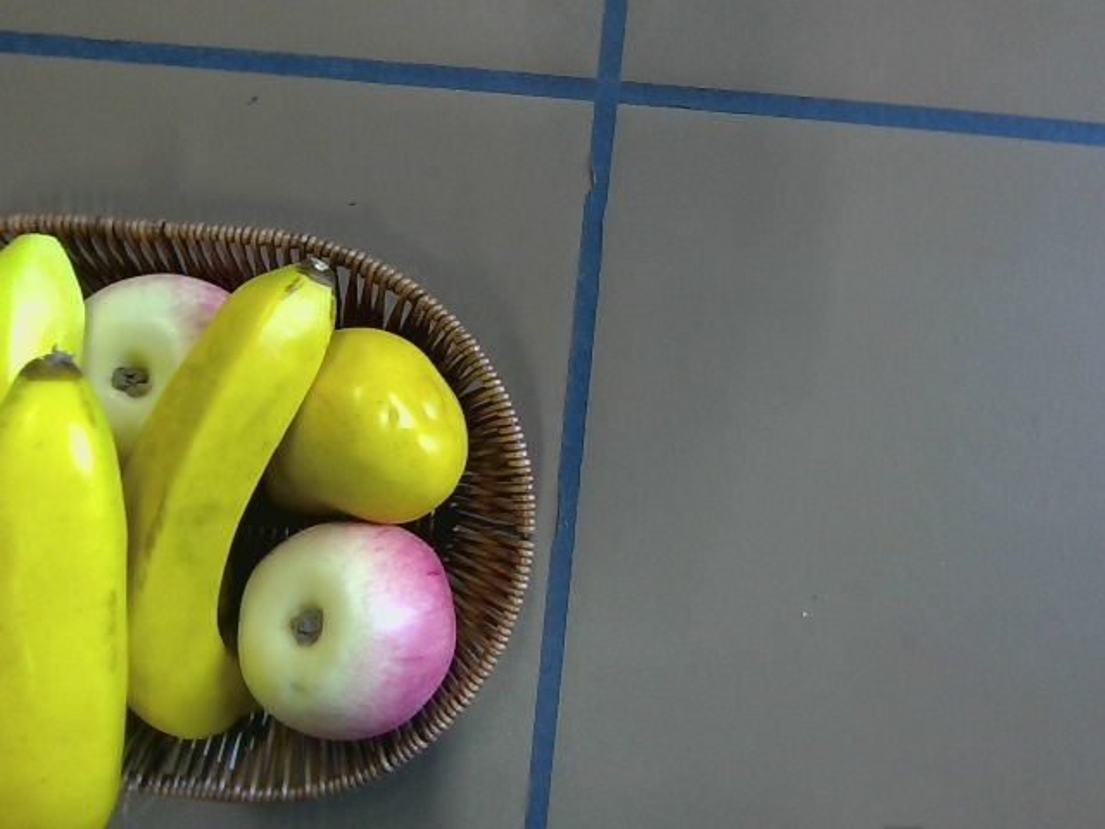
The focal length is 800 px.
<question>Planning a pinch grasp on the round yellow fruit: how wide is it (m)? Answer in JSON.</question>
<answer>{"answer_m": 0.065}</answer>
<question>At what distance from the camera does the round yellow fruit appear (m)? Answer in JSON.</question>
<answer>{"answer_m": 0.282}</answer>
